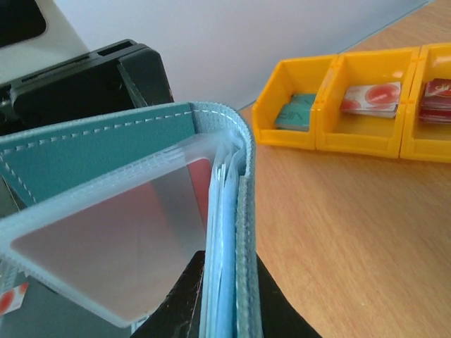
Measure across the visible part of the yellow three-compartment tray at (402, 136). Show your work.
Real size ~ 25.3 cm
Opposite edges: (255, 103), (419, 103)
Apparent size = 419 - 255 = 164 px
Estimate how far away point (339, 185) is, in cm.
43.1
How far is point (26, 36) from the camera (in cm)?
12.7
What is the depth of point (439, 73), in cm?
42.6
